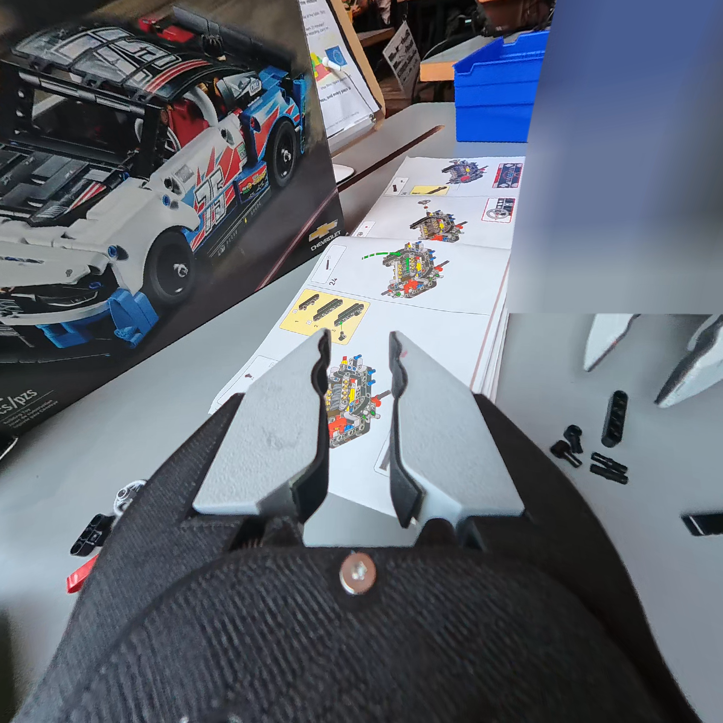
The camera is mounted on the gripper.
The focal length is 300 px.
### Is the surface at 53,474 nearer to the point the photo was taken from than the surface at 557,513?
no

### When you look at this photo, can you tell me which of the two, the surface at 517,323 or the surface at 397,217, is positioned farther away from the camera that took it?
Probably the surface at 397,217.

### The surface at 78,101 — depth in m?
About 0.194m from the camera.

